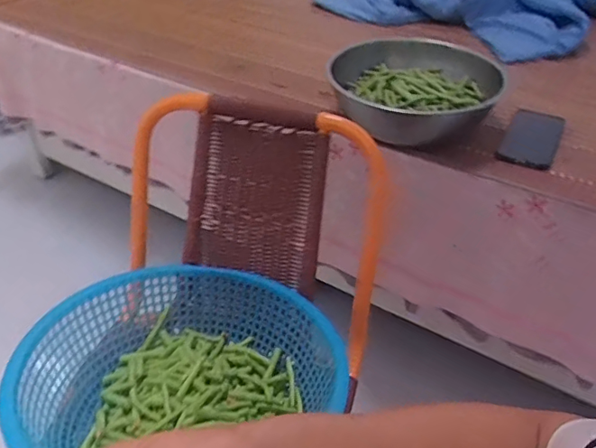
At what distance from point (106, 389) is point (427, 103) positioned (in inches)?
23.00

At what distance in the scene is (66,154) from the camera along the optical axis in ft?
4.222

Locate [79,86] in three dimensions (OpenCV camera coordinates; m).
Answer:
(-0.456, -0.287, 1.089)

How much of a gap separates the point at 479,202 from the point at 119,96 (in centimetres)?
72.8

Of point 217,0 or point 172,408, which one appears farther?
point 217,0

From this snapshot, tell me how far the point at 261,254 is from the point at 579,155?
490mm

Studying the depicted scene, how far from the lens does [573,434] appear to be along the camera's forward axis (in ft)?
1.052

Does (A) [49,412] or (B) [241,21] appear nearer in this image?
(A) [49,412]

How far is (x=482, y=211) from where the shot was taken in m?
0.768

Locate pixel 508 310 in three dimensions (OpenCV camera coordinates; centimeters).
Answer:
(32.8, 13.4, 81.1)

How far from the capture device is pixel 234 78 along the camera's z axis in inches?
36.67

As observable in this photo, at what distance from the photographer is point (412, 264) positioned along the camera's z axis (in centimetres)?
85.8

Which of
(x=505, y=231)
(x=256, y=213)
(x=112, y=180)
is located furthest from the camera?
(x=112, y=180)

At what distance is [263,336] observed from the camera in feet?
2.246

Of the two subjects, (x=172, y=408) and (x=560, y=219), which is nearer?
(x=172, y=408)

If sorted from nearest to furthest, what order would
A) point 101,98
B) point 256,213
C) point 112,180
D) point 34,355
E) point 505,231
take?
point 34,355 → point 256,213 → point 505,231 → point 101,98 → point 112,180

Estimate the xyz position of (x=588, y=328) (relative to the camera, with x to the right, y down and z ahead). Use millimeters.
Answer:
(413, 148, 742)

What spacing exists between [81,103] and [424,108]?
73.9 cm

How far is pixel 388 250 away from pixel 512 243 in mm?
191

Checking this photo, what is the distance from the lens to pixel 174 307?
692 millimetres

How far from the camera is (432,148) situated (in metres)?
0.758

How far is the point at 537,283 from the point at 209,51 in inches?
28.94

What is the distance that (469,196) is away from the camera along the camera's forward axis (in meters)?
0.762
